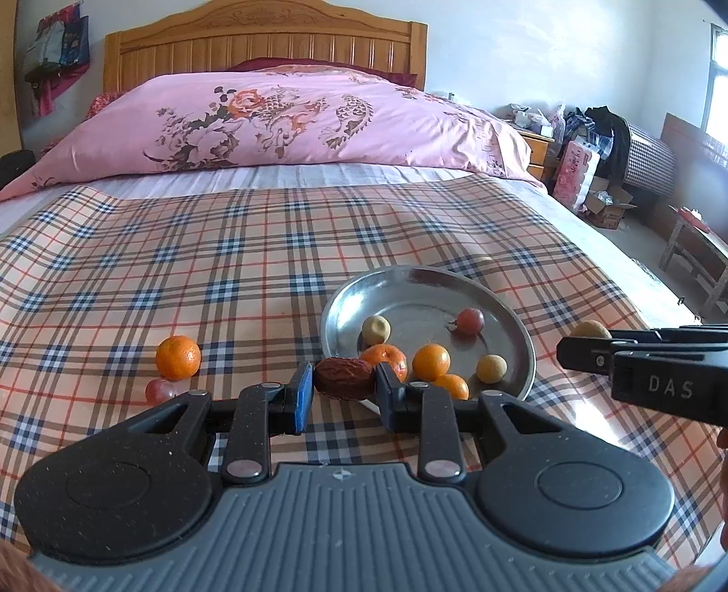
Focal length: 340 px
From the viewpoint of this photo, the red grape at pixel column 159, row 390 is 23.9 centimeters away.
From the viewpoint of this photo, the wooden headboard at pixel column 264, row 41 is 149.2 centimeters away.
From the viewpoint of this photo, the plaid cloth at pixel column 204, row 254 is 43.6 centimeters away.
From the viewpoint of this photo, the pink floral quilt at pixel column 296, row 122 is 76.4 centimeters away.
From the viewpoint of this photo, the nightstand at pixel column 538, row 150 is 185.4 centimeters away.
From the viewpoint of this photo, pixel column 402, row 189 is 64.1 centimeters away.
